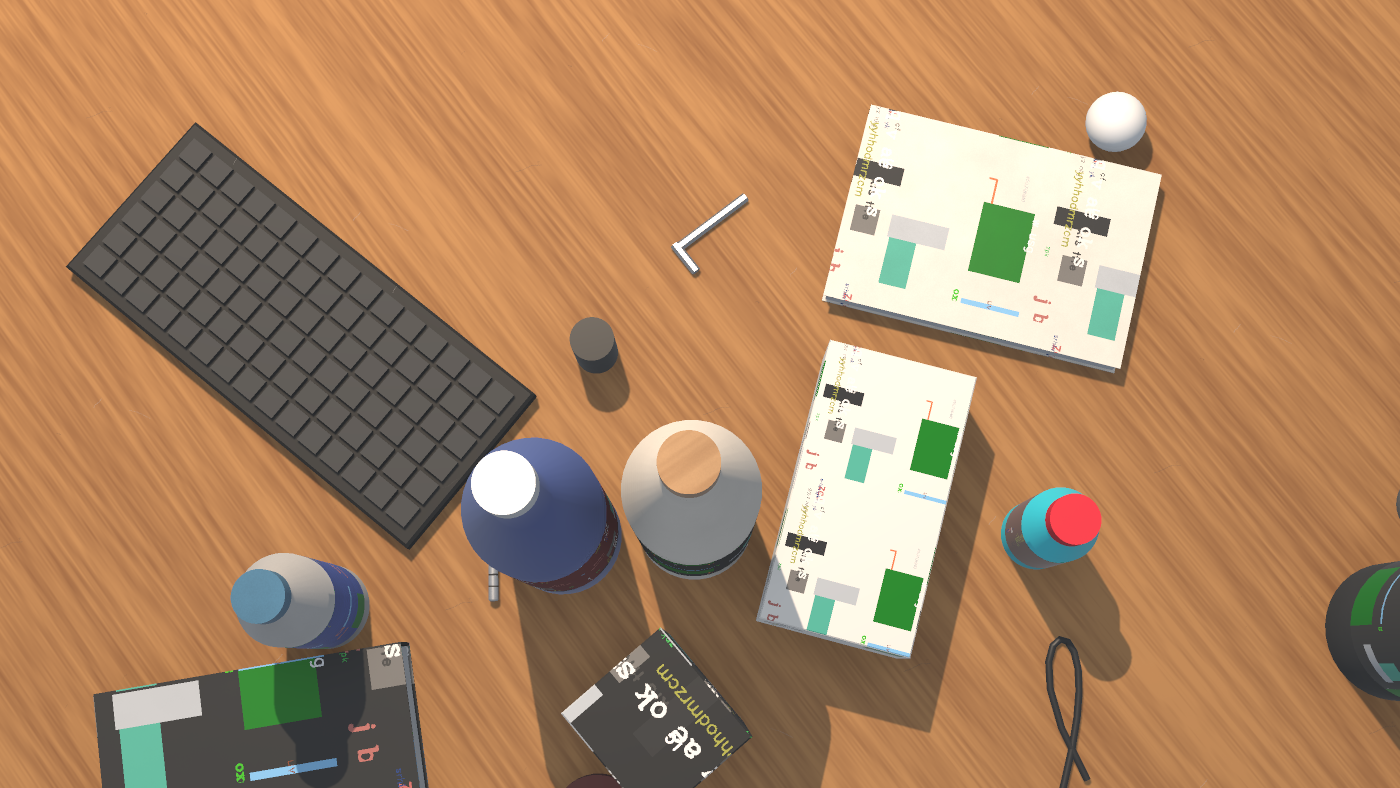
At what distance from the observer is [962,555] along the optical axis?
1.001m

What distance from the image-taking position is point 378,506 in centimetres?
99.1

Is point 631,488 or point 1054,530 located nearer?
point 631,488

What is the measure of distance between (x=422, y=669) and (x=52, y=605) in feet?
0.807

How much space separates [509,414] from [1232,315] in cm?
48.7

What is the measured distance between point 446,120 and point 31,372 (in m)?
0.325

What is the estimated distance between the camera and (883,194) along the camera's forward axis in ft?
3.367

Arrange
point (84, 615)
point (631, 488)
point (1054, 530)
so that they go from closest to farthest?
1. point (631, 488)
2. point (1054, 530)
3. point (84, 615)

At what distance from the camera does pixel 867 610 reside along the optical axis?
0.930m

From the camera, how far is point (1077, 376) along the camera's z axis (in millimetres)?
1021

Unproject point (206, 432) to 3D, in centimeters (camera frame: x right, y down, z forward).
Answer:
(-32.8, 2.6, 101.7)

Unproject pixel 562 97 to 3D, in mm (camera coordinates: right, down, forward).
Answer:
(-95, -205, 1057)

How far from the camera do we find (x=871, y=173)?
3.376 feet

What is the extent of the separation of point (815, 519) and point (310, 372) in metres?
0.346

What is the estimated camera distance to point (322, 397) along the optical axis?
1.004 metres

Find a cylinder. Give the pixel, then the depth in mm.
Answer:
(594, 345), 981 mm

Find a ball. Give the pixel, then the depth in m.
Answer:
(1116, 121), 1.011 m

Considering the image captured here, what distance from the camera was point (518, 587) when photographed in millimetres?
999

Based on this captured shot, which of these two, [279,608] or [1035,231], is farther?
[1035,231]
